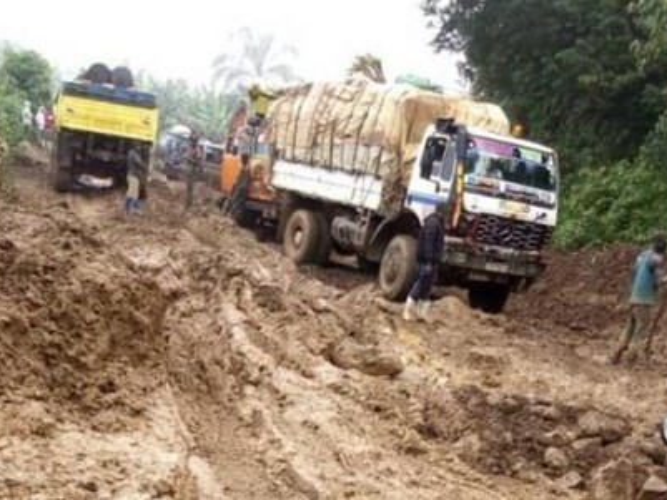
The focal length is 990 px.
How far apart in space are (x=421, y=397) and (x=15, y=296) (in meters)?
3.20

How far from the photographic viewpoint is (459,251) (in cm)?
1213

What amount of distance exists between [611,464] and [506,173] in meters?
6.54

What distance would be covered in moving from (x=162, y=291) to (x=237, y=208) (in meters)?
11.2

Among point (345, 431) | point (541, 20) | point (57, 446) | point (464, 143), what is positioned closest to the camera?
point (57, 446)

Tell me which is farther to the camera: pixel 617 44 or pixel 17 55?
pixel 17 55

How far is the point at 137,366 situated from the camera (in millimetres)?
6453

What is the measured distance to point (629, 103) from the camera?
1886 cm

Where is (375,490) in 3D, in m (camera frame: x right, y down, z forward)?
(0.23, 1.33, 5.50)

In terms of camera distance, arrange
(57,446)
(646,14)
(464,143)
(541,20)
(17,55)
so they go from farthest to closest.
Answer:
1. (17,55)
2. (541,20)
3. (646,14)
4. (464,143)
5. (57,446)

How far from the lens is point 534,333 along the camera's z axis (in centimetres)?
1229

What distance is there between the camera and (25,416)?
16.6 feet

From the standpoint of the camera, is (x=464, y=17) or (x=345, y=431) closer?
(x=345, y=431)

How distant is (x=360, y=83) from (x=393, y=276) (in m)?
3.74

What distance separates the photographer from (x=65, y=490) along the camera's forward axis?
4300 mm

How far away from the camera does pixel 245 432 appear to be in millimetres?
6214

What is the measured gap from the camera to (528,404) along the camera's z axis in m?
7.70

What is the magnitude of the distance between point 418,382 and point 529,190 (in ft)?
17.0

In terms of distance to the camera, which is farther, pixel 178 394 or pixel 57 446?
pixel 178 394

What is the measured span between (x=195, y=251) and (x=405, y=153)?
3382mm

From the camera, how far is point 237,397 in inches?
268

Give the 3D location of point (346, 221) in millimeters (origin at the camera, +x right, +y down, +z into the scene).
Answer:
(193, -415, 14616)

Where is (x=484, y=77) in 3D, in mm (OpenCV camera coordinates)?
(3223, -3691, 21418)
